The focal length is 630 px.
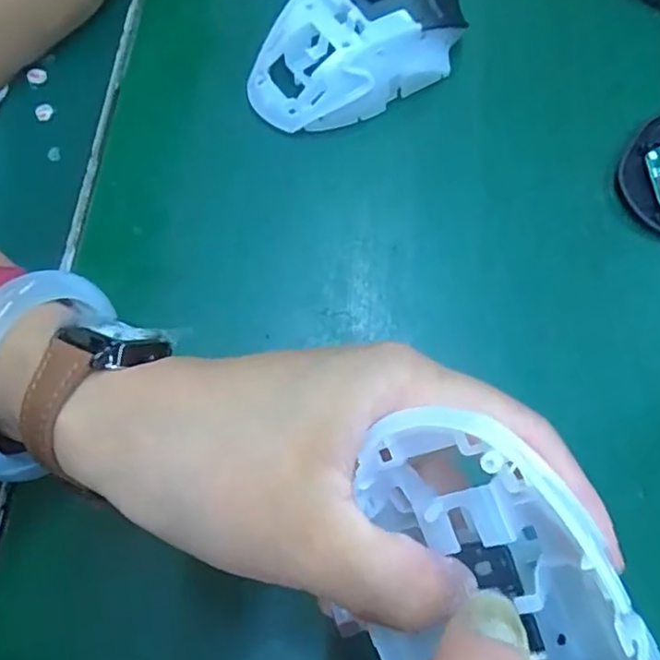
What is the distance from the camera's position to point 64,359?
0.163m

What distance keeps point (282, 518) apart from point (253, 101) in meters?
0.227

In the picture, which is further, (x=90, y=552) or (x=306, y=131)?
(x=306, y=131)

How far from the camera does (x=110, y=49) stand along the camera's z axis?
320mm

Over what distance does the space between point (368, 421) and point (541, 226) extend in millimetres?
175

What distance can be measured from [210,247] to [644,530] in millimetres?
216

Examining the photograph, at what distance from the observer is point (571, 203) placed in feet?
0.974

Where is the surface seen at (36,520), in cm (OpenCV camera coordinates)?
(-11.9, 7.7, 25.1)

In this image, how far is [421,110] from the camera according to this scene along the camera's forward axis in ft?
1.018

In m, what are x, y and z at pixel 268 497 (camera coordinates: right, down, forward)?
(-0.014, 0.038, 0.144)

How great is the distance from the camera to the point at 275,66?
305 mm

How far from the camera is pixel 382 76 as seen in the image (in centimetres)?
29.6

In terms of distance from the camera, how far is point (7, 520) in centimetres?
24.7

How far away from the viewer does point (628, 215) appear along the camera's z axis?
11.61 inches

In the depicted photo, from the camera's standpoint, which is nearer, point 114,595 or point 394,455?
point 394,455

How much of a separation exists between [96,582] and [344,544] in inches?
6.19

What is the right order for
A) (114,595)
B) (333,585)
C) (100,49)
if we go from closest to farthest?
(333,585)
(114,595)
(100,49)

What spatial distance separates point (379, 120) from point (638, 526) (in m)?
0.212

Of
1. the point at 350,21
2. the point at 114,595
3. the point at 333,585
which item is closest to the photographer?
the point at 333,585

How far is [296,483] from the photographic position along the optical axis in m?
0.147

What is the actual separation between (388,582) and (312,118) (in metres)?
0.222

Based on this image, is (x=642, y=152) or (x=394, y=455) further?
(x=642, y=152)

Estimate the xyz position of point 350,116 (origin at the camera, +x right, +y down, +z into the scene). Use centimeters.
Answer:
(1.0, -10.3, 30.5)
